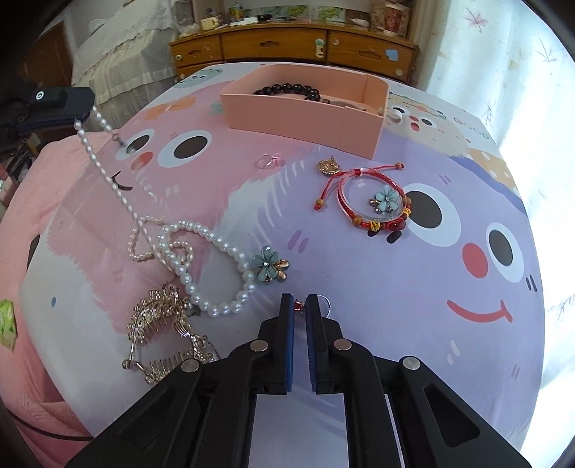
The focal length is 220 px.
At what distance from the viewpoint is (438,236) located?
15.2 cm

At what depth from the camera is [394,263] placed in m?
0.143

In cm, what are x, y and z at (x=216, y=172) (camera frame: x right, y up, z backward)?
(-6.7, 5.8, -19.6)

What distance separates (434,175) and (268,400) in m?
0.245

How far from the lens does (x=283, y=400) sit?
4.01 inches

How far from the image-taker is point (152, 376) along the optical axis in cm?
10.6

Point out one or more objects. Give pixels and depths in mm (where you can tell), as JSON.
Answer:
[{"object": "peach-pink box", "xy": [302, 115], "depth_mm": 189}, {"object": "red braided bracelet", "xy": [375, 203]}]

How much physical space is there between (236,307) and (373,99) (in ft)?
0.960

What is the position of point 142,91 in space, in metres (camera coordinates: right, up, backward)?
(-0.878, 0.871, -0.914)

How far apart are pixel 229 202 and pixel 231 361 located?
136 mm

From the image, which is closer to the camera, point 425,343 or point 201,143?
point 425,343

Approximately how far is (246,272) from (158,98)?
43.9cm

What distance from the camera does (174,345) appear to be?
11.8cm

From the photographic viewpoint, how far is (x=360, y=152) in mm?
196

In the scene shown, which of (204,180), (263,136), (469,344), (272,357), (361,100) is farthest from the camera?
(361,100)

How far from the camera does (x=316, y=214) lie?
16.6 cm

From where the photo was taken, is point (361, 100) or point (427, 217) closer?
point (427, 217)

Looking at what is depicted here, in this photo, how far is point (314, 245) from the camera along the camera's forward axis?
0.499ft
